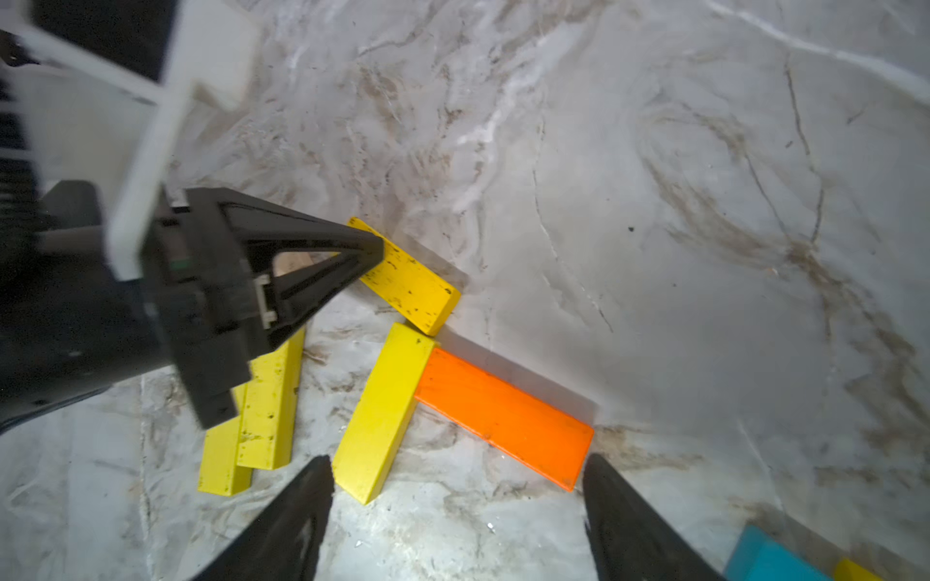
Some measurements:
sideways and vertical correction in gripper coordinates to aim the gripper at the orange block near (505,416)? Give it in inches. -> right 0.9, down 1.6
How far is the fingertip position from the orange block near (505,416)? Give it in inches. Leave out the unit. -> 2.9
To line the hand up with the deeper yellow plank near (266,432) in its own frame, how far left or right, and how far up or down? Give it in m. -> left 0.120, down 0.077
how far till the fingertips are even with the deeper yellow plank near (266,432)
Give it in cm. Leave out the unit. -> 8.0
